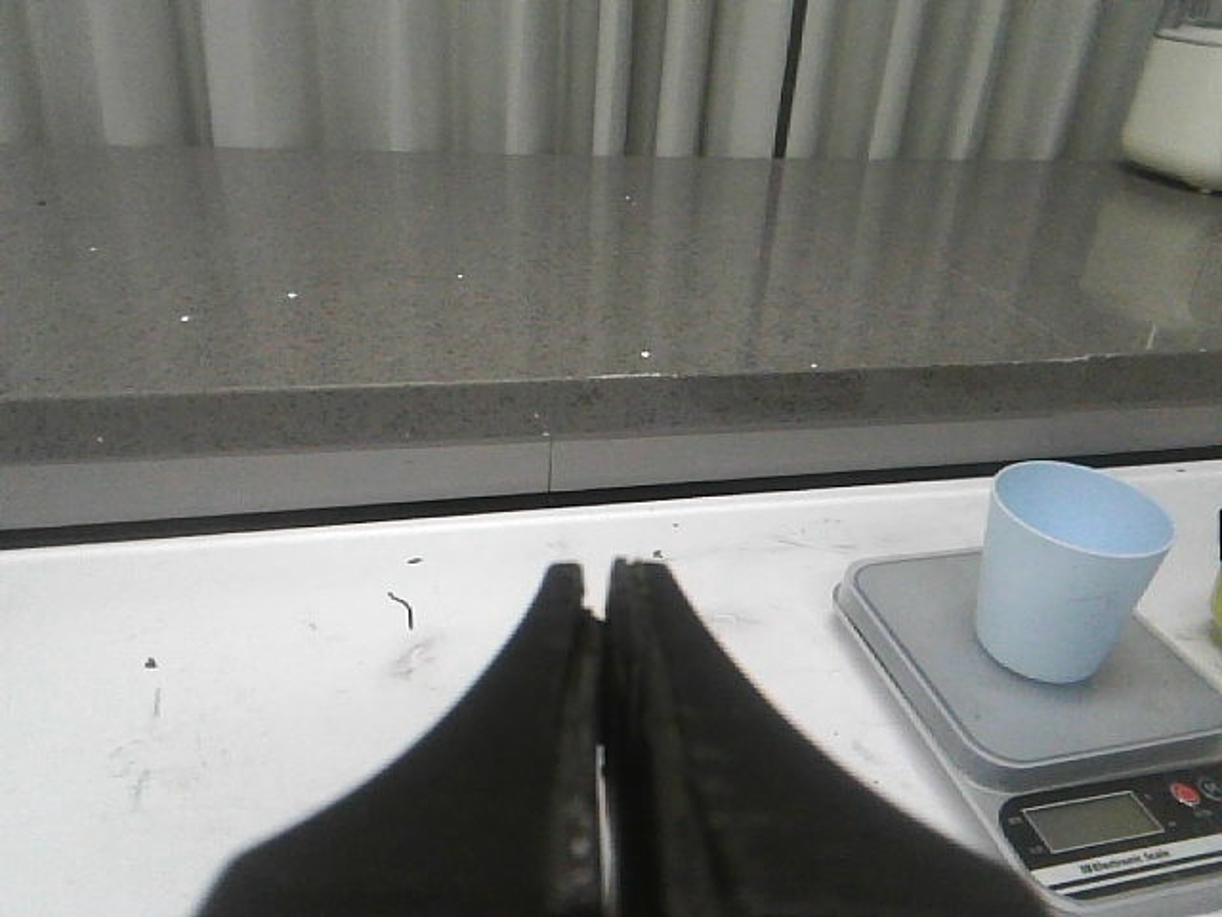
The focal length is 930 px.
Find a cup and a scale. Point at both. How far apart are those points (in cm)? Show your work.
Cup: pixel (1066, 587), depth ≈ 40.6 cm
Scale: pixel (1093, 778), depth ≈ 41.0 cm
Difference in the image plane ≈ 8.5 cm
Depth difference = 41.0 − 40.6 = 0.4 cm
Total distance = √(difference in the image plane² + depth difference²) = √(8.5² + 0.4²) = 8.5 cm
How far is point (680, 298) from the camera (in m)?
0.715
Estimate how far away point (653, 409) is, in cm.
60.0
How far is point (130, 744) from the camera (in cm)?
42.9
